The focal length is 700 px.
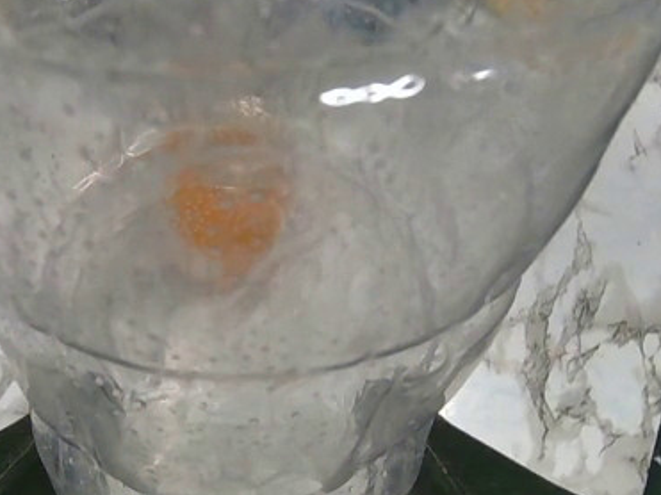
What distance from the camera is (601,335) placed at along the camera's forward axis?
0.43 metres

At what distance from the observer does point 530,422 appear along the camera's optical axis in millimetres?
392

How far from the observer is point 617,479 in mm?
390

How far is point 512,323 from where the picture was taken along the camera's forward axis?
418mm

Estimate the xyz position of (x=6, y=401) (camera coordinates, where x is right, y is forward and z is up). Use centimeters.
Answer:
(-15.9, 32.5, -7.5)

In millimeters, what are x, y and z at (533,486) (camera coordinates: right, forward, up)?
(25, 85, -29)

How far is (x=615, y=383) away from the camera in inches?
16.42

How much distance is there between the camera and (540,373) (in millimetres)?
408

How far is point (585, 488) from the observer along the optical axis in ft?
1.25

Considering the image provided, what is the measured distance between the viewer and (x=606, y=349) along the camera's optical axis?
426 mm

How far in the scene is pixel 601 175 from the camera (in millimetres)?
486
